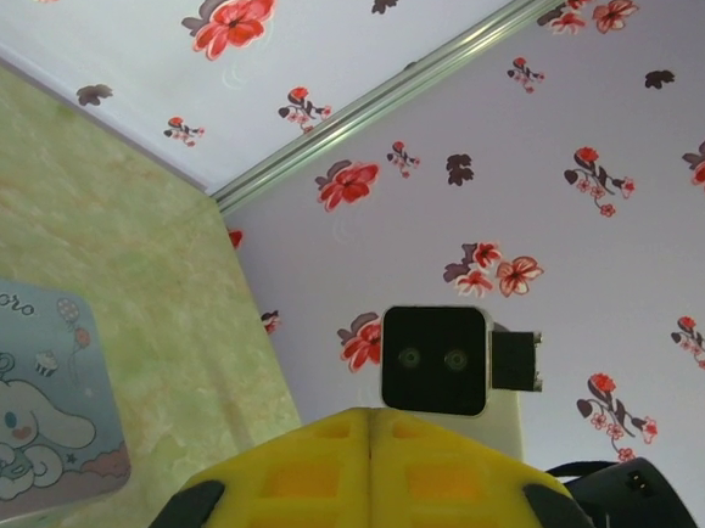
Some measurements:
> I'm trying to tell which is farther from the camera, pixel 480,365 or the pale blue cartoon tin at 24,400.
pale blue cartoon tin at 24,400
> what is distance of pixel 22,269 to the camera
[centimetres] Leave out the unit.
39.0
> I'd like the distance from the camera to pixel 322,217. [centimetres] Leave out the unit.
84.0
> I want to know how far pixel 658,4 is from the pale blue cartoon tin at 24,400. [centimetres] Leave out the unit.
93.6
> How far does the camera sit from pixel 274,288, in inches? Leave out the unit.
32.9
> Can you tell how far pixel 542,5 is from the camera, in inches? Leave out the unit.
30.6
